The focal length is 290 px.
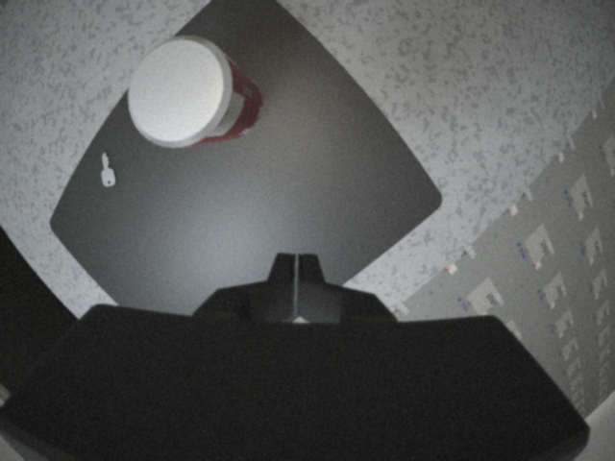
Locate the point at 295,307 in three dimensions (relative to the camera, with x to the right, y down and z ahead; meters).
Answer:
(-0.014, 0.088, 0.321)

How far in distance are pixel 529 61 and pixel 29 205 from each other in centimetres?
66.8

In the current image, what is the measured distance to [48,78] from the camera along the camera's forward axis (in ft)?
0.727

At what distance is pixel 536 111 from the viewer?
0.245 m

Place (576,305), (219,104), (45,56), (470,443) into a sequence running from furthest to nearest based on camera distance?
(576,305), (45,56), (219,104), (470,443)

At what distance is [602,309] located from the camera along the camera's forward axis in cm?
119.4

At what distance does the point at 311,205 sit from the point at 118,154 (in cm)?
21.6

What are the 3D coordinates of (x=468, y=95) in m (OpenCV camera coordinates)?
(0.165, -0.138, 0.244)

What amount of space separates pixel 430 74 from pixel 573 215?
135.7 centimetres

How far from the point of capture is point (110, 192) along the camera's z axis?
0.273m

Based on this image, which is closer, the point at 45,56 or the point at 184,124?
the point at 184,124

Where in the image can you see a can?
(191, 94)

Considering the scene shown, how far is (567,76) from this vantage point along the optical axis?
226mm

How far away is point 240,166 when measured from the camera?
268 mm

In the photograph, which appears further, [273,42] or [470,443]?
[273,42]

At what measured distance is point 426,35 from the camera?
22.5cm

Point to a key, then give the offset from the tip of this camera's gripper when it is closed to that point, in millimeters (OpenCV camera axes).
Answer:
(108, 172), offset (-213, -83, 122)

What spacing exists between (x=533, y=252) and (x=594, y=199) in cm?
49.7

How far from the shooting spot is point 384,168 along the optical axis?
270mm
